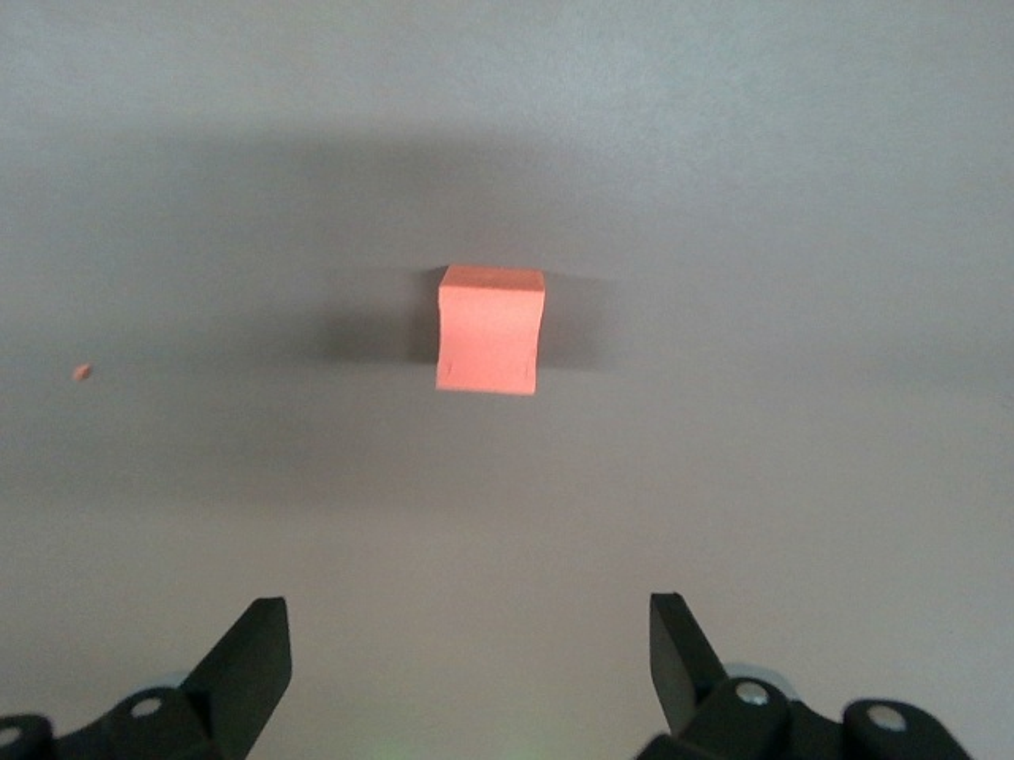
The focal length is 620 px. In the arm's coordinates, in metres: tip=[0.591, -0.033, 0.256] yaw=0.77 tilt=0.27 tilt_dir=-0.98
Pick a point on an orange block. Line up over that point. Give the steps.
Orange block: pixel (491, 307)
Where the gripper would land: (506, 348)
Error right in the picture: about -0.007 m
Error up in the picture: about 0.024 m
Picture right, in the arm's axes = (cos(yaw), sin(yaw)) = (cos(0.77), sin(0.77)) = (0.718, 0.696)
Picture up, in the arm's axes = (-sin(yaw), cos(yaw)) = (-0.696, 0.718)
Move = error right * picture right + error up * picture up = -0.007 * (0.718, 0.696) + 0.024 * (-0.696, 0.718) = (-0.022, 0.012) m
Goal = tip + move = (0.591, -0.033) + (-0.022, 0.012) = (0.569, -0.021) m
Length of the move = sqrt((-0.022)^2 + 0.012^2) = 0.025 m
Lined up before the move (within 0.02 m)? 0.025 >= 0.02, so no
